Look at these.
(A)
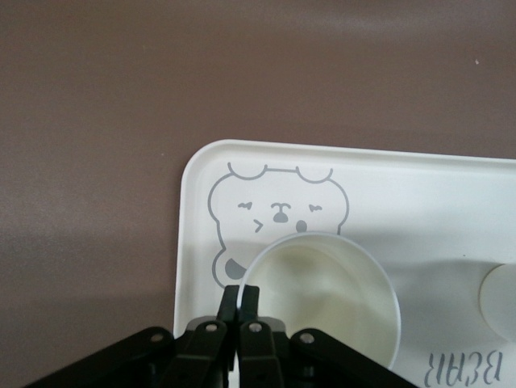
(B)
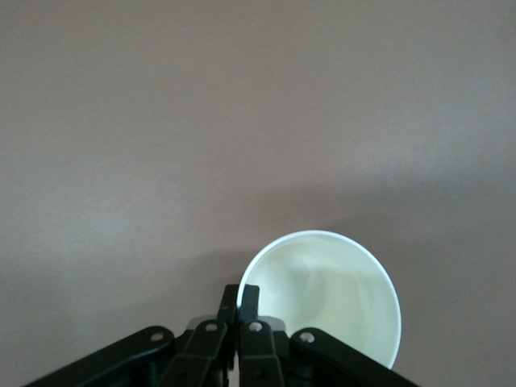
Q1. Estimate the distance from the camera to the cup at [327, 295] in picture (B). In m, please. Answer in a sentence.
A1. It's roughly 0.198 m from the lens.

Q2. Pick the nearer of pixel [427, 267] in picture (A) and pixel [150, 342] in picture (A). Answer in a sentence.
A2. The nearer one is pixel [150, 342] in picture (A).

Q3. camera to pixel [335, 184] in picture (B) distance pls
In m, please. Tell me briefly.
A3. Close to 0.236 m.

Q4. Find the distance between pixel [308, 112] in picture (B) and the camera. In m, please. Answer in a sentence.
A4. It's roughly 0.237 m from the lens.

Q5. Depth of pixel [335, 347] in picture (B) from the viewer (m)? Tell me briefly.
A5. 0.105 m.

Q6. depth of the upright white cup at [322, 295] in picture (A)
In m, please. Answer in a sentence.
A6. The upright white cup at [322, 295] in picture (A) sits about 0.206 m away.

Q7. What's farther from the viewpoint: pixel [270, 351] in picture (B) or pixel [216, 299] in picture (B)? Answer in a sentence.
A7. That's pixel [216, 299] in picture (B).

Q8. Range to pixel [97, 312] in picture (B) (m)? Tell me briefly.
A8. Looks like 0.225 m.

